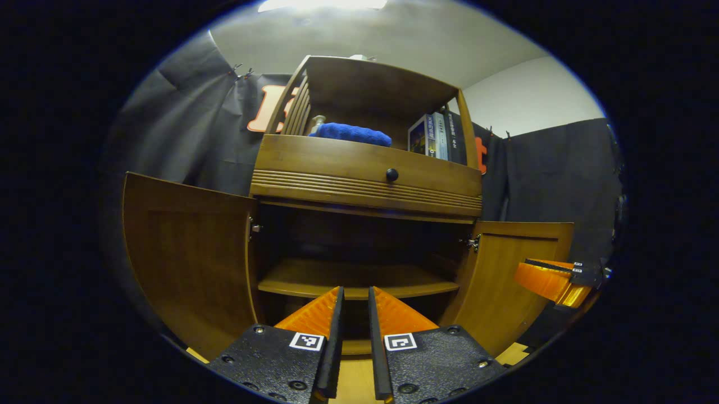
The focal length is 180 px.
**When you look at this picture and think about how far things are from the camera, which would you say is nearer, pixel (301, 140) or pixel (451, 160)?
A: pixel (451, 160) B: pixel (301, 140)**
B

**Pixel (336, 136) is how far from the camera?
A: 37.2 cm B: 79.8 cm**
A

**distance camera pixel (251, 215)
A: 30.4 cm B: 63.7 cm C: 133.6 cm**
A

